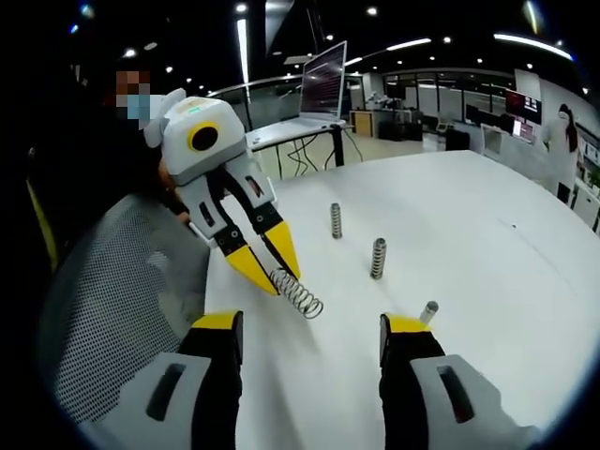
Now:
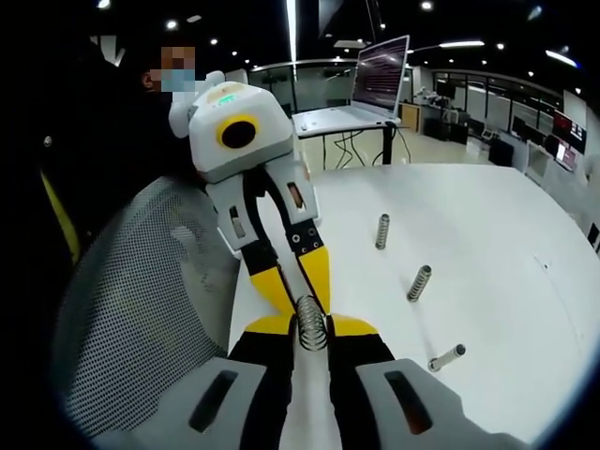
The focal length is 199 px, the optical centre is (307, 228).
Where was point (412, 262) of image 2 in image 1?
[369, 242]
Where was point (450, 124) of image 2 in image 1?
[404, 123]
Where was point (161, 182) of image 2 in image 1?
[130, 198]
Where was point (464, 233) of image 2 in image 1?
[421, 212]
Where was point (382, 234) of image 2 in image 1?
[336, 223]
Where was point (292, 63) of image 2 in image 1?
[245, 85]
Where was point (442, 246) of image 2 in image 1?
[400, 225]
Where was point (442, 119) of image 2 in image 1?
[396, 120]
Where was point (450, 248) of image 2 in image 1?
[408, 226]
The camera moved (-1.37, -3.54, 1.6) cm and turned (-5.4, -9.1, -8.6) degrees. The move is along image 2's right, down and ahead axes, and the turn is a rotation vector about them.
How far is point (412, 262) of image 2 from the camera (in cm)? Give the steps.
Match in image 1: (369, 242)
Lens distortion: too large to triangulate
Depth ≈ 26.3 cm
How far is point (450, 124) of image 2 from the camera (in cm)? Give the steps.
Match in image 1: (404, 123)
Lens distortion: too large to triangulate
Depth ≈ 328.4 cm
